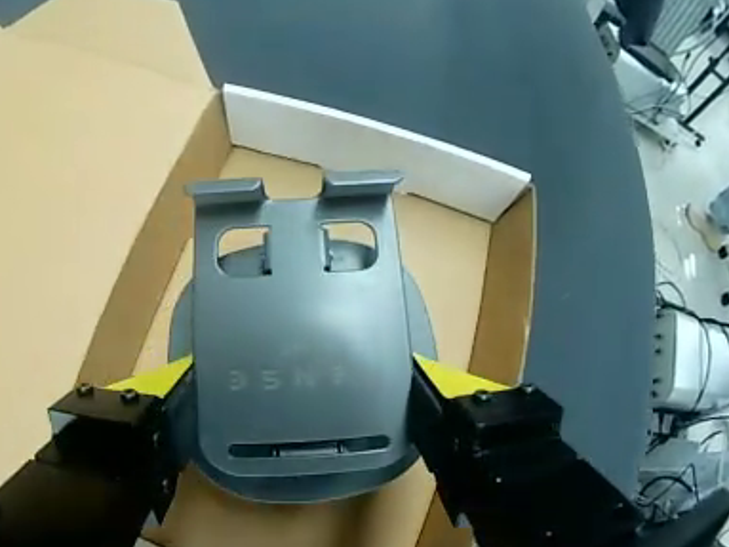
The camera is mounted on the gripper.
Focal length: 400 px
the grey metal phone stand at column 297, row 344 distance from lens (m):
0.108
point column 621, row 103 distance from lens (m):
0.266
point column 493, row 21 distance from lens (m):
0.267
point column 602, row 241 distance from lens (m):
0.214
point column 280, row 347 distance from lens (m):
0.107
